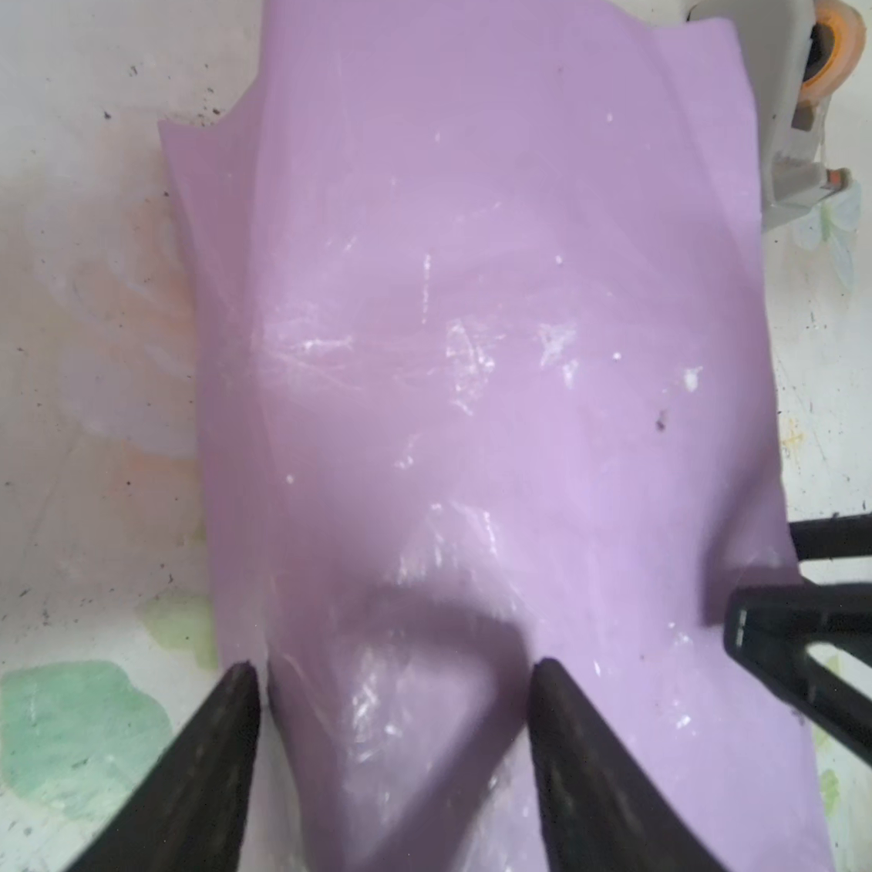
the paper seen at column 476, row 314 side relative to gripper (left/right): right
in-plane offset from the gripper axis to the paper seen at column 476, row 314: right: 0.014 m, up: 0.060 m
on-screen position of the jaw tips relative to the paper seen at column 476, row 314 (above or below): below
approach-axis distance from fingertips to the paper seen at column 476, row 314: 0.022 m
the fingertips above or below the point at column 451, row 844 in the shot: above
